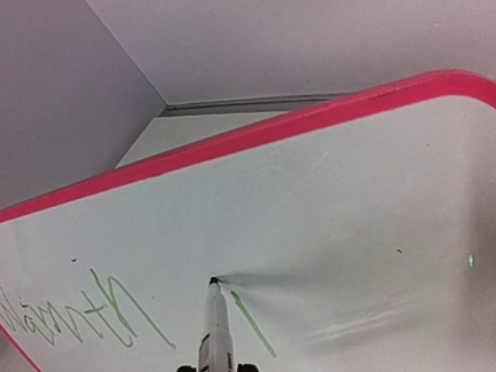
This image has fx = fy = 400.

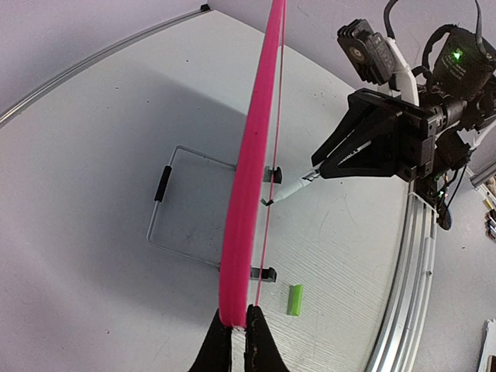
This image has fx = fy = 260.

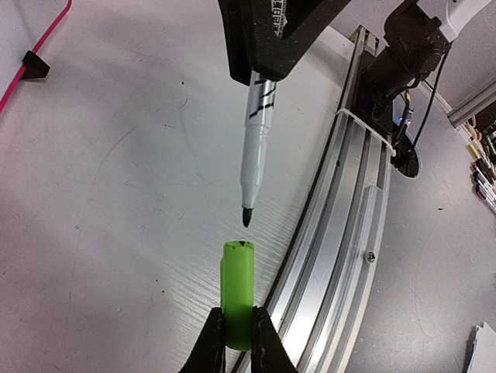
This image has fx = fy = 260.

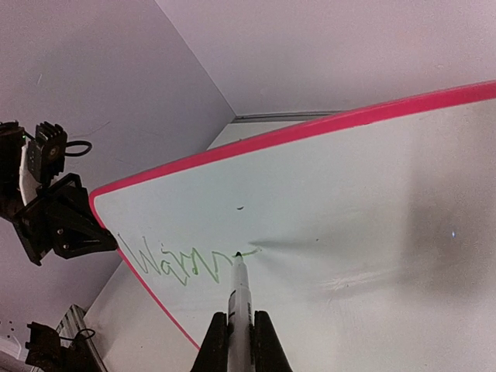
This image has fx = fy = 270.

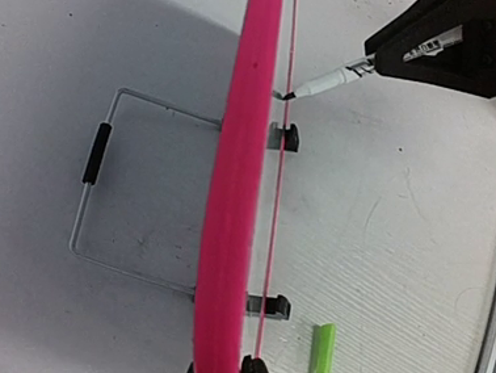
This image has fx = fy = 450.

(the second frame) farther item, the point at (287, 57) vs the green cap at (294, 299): The point at (287, 57)
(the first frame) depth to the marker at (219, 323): 0.118 m
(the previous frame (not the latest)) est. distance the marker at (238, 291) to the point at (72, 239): 0.222 m
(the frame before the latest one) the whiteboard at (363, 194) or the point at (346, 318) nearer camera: The whiteboard at (363, 194)
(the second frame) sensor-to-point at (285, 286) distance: 0.333 m
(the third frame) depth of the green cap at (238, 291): 0.086 m
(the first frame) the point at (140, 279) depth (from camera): 0.168 m
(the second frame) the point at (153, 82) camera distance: 0.462 m
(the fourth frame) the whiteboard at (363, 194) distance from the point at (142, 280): 0.228 m
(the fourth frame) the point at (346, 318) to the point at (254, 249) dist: 0.083 m
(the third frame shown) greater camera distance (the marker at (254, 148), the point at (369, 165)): The point at (369, 165)
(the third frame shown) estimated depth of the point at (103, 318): 0.147 m
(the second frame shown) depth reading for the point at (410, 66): 0.553 m
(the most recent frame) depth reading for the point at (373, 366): 0.345 m
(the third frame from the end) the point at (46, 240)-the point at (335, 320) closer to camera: The point at (46, 240)
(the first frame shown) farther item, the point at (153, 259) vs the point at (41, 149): The point at (41, 149)
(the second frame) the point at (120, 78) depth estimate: 0.446 m
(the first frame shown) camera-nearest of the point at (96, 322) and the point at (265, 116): The point at (96, 322)
